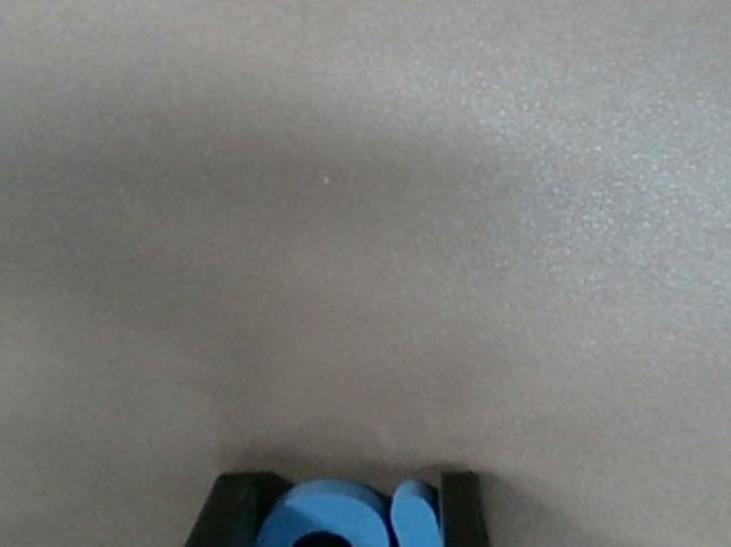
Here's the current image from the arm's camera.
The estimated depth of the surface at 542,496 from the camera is 160 millimetres.
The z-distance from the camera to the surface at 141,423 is 162 millimetres.
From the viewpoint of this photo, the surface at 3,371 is 162 millimetres away.
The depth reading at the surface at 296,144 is 155 millimetres.
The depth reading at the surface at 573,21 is 151 millimetres.
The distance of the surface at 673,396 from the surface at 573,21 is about 70 millimetres.
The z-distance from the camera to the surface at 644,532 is 160 millimetres.
